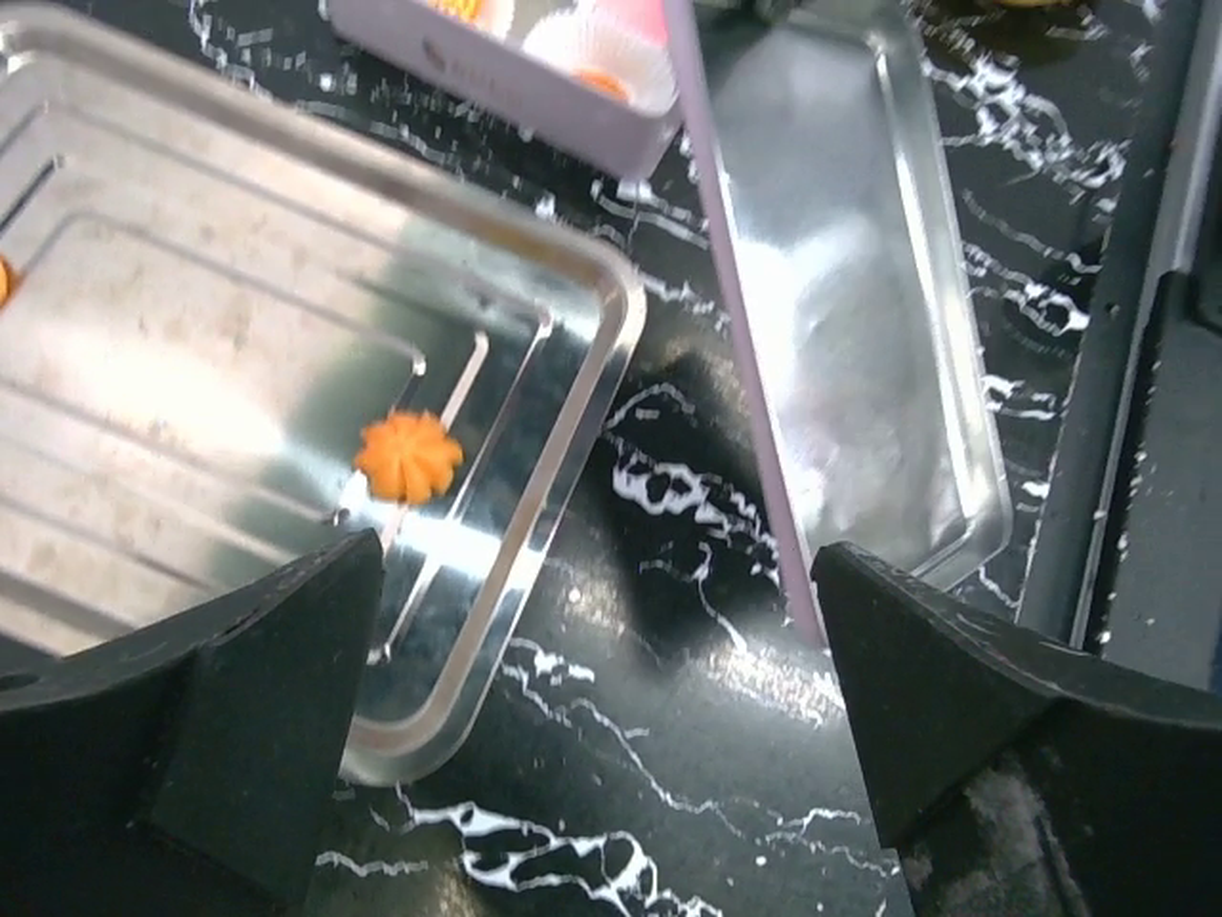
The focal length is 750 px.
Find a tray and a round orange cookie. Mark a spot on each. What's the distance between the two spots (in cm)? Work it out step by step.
Tray: at (252, 281), depth ≈ 34.2 cm
Round orange cookie: at (409, 457), depth ≈ 31.6 cm
Gap in the image plane ≈ 11.4 cm
Depth gap = 34.2 − 31.6 = 2.6 cm
Straight-line distance = √(gap in the image plane² + depth gap²) = √(11.4² + 2.6²) = 11.7 cm
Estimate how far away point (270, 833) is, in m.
0.099
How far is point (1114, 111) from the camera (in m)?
0.454
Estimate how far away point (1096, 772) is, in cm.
6.8
